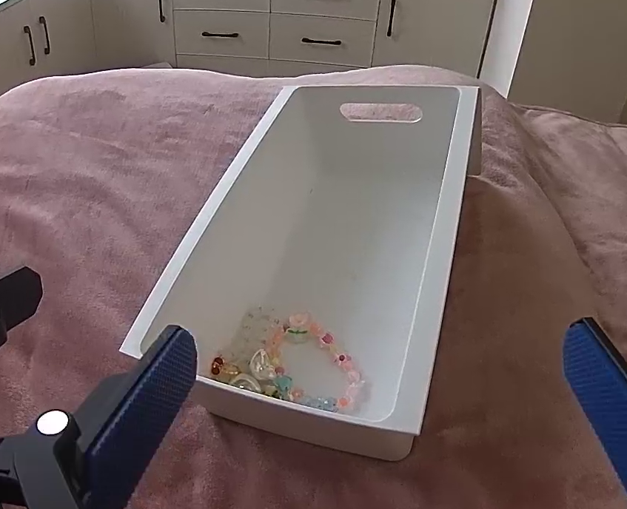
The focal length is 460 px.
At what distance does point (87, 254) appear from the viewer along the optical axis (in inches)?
15.66

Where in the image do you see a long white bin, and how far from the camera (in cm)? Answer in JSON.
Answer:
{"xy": [459, 183], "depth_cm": 28.3}

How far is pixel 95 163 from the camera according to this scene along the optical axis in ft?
1.565

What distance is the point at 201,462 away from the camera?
288 mm

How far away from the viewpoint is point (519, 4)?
0.996m

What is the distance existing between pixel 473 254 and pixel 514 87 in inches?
37.09

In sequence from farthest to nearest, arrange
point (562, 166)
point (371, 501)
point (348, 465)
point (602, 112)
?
point (602, 112) > point (562, 166) > point (348, 465) > point (371, 501)

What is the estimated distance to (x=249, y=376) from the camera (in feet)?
1.094

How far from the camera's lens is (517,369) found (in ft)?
0.936

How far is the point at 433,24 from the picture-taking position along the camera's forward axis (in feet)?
4.221

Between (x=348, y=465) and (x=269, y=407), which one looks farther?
(x=348, y=465)

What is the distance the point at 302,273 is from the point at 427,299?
0.177 m

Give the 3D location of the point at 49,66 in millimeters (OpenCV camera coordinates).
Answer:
(-898, -573, 1229)

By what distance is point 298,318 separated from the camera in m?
0.363

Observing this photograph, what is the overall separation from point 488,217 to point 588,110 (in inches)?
39.49

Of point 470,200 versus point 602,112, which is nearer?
point 470,200

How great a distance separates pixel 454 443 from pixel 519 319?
10.9 centimetres

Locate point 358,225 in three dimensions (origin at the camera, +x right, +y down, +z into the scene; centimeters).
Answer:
(4.2, -2.7, 42.0)
